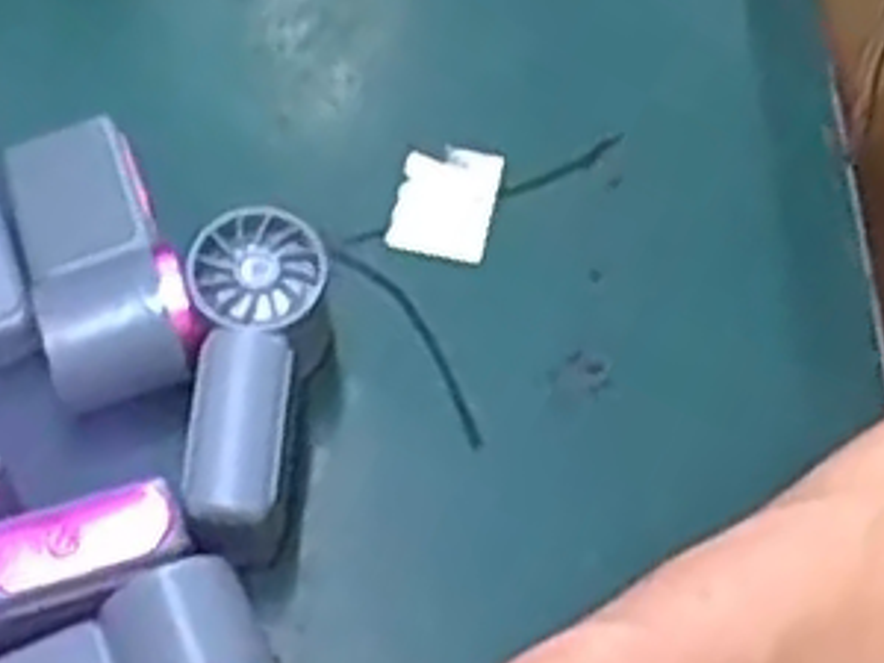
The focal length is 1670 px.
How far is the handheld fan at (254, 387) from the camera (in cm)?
46.8
